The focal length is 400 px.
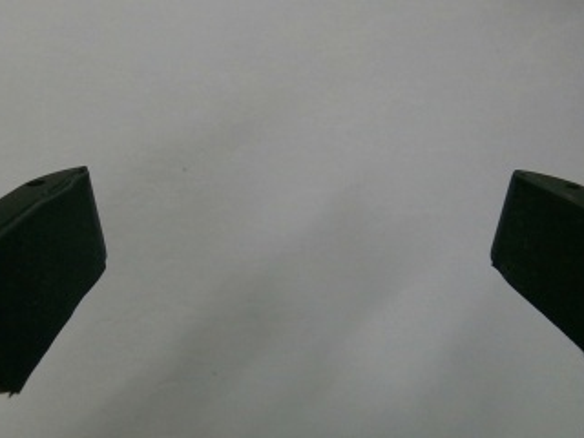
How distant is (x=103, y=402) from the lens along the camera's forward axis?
0.134 m

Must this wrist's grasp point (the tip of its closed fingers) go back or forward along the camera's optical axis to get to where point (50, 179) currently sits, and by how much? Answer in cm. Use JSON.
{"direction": "back", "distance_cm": 3.0}

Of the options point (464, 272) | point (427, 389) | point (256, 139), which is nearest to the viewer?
point (427, 389)

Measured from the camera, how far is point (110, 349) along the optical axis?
5.56 inches

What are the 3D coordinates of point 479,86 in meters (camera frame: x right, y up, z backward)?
(0.098, 0.070, -0.212)

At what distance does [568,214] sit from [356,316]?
0.307 ft

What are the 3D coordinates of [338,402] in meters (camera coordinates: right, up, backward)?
(0.016, -0.065, -0.140)

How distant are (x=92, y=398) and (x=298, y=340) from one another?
0.246ft

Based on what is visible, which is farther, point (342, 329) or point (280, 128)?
point (280, 128)

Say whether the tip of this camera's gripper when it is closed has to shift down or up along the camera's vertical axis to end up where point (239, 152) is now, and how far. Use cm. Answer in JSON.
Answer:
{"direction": "up", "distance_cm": 2.6}

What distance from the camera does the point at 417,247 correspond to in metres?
0.169

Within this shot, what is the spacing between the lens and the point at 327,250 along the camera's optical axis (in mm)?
165

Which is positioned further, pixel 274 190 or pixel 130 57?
pixel 130 57

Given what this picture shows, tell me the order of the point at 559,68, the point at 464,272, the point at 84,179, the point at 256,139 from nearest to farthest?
1. the point at 84,179
2. the point at 464,272
3. the point at 256,139
4. the point at 559,68

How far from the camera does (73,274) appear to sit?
76 mm

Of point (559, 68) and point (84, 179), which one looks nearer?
point (84, 179)

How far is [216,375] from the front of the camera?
0.140 metres

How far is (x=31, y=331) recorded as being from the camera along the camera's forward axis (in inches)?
2.54

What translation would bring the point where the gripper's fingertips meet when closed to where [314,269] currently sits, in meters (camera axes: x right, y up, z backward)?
(0.009, -0.025, -0.053)

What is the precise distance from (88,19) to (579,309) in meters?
0.251

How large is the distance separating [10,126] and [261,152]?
0.390ft

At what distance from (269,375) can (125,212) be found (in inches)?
3.50

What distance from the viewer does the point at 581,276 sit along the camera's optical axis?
71mm

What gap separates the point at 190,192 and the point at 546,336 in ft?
0.507

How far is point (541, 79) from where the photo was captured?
0.217 metres

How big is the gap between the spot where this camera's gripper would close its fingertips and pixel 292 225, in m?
0.061

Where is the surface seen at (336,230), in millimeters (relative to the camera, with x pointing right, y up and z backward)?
(19, -5, -169)
